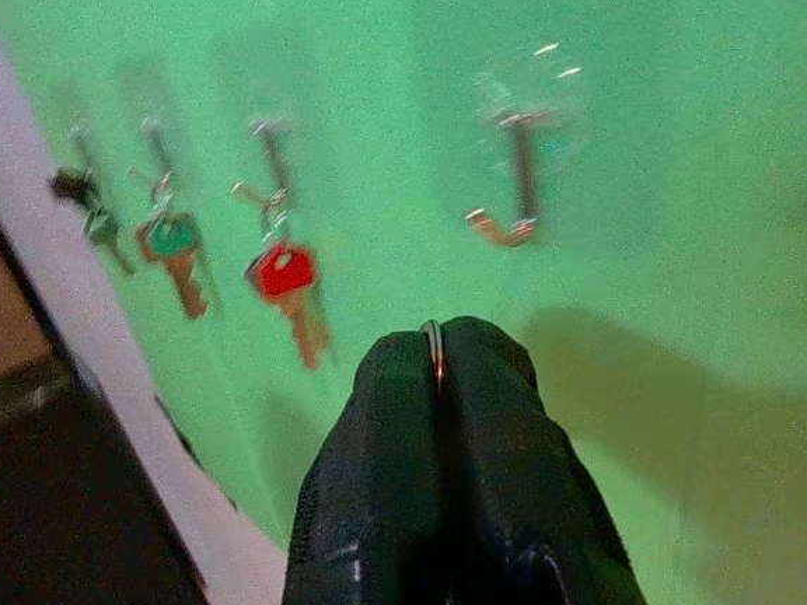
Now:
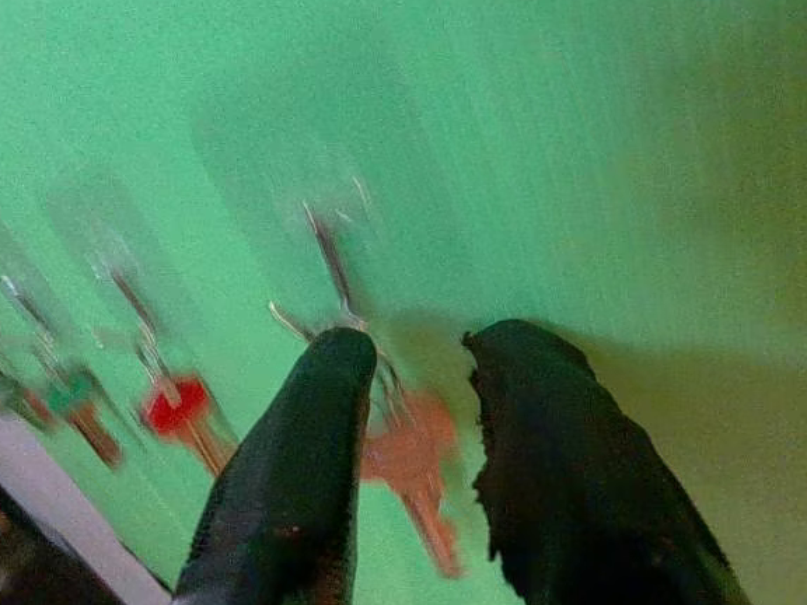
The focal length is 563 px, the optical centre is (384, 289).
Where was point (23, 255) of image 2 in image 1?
[169, 94]
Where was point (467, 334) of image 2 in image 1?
moved
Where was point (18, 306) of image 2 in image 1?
[146, 143]
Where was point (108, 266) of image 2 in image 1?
[260, 121]
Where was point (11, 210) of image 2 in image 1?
[174, 46]
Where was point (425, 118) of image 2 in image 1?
[681, 28]
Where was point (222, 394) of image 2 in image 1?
[333, 272]
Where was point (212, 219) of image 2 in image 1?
[396, 92]
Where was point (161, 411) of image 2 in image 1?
[271, 271]
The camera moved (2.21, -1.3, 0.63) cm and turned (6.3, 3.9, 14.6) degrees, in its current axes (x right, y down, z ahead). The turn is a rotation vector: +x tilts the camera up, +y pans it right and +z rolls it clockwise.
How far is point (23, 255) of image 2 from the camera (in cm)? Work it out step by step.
Match in image 1: (169, 94)
Lens distortion: small
With the camera's turn undone = (169, 94) rotated by (-6.3, -3.9, -14.6) degrees = (95, 220)
Disparity in x = 95 − 23 = 72 px
Pixels from centre = 95 − 384 = -289 px
Depth = (focal length × move right − pixels from centre × move ahead) / disparity = (563 × 2.21 − (-289) × 0.63) / 72 = (1244.23 − (-182.07)) / 72 = 1426.3 / 72 = 19.8 cm
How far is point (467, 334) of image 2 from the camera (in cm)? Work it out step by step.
Match in image 1: it moved, so can't triangulate
Estimated depth ≈ 10.2 cm
